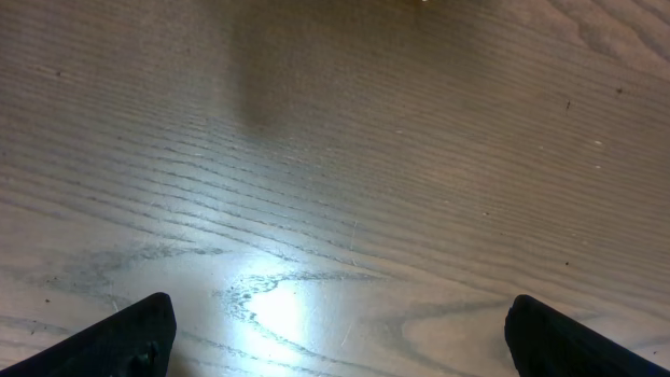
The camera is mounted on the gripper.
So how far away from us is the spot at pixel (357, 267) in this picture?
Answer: about 0.238 m
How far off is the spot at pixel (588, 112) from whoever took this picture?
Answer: about 0.237 m
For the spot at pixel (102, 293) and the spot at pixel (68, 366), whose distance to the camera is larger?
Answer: the spot at pixel (102, 293)
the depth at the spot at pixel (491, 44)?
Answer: about 0.214 m
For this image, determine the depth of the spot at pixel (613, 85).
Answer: about 0.235 m
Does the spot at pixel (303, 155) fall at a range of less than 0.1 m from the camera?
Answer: no
